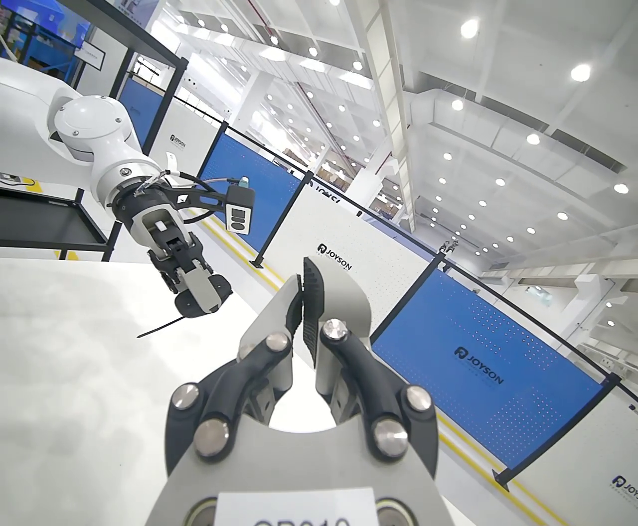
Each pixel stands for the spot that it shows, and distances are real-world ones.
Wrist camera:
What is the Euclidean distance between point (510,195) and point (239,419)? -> 6.812 m
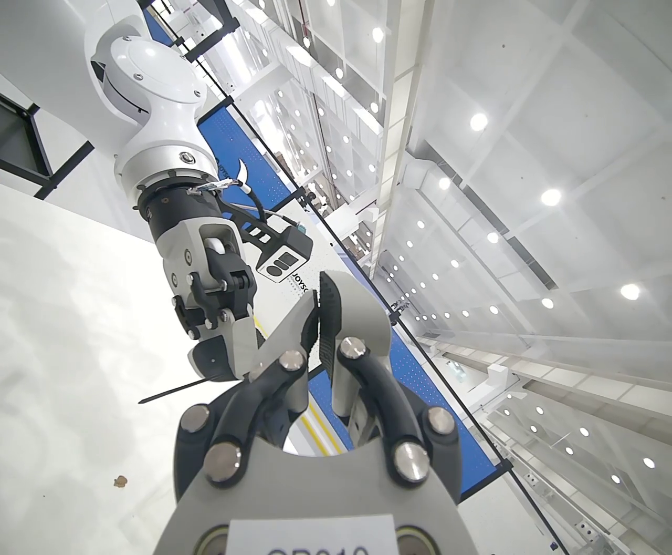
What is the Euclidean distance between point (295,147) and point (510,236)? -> 4.999 m
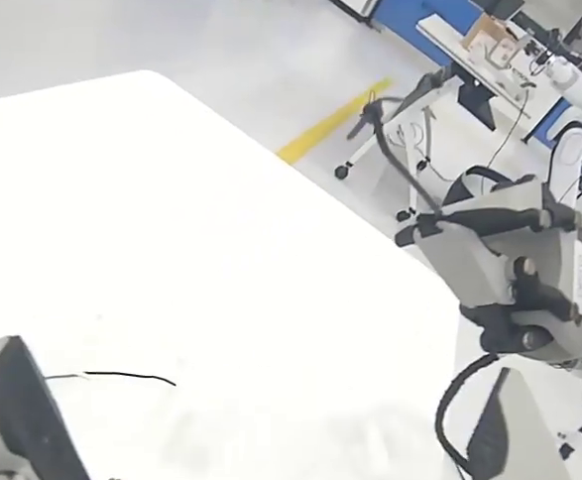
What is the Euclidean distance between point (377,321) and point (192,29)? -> 3.026 m
